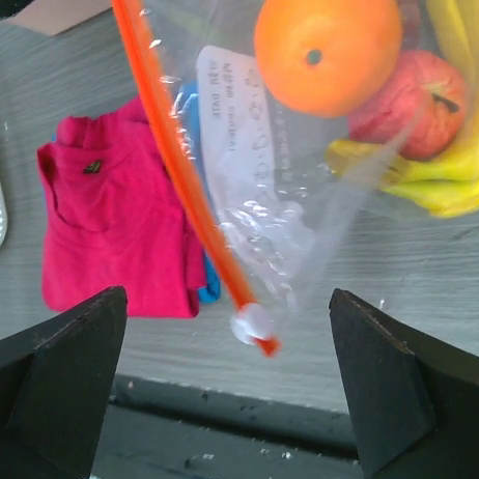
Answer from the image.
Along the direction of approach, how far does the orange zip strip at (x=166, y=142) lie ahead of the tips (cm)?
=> 6.4 centimetres
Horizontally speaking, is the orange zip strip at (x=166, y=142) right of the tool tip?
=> nope
